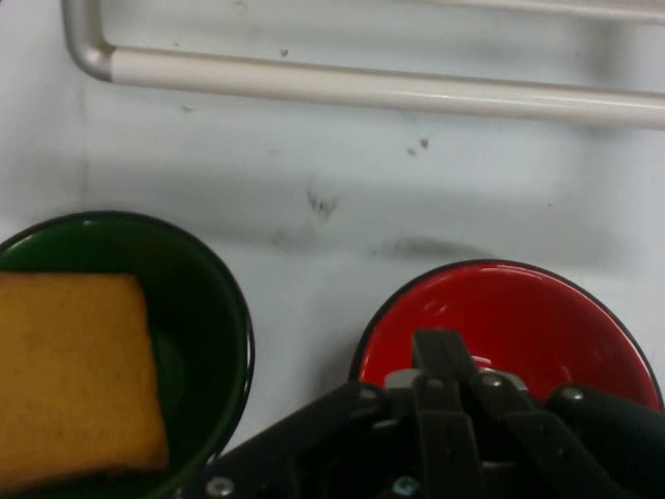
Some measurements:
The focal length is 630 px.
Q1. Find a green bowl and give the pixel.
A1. (214, 312)

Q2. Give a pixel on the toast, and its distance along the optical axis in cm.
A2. (73, 373), 31.2 cm

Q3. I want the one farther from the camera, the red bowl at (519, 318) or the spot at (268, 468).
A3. the red bowl at (519, 318)

